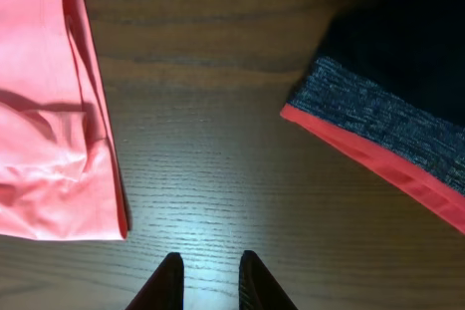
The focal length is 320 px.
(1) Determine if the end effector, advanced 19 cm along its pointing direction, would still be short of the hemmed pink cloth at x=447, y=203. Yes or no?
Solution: No
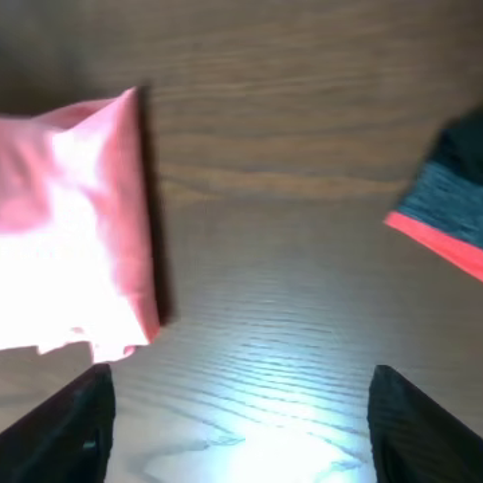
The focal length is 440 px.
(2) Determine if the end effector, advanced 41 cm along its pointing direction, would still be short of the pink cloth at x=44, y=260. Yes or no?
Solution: No
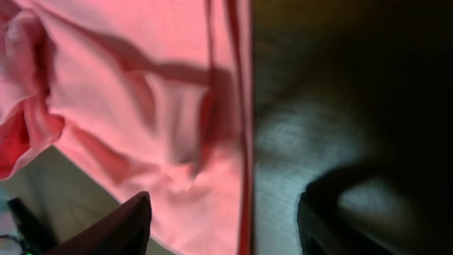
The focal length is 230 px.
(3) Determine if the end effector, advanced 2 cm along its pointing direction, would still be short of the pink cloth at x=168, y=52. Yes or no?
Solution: Yes
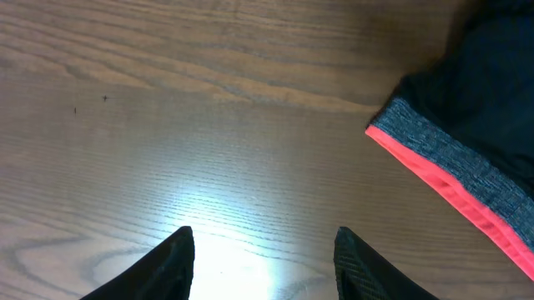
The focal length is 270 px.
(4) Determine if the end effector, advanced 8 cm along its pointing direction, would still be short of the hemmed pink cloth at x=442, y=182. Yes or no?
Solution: Yes
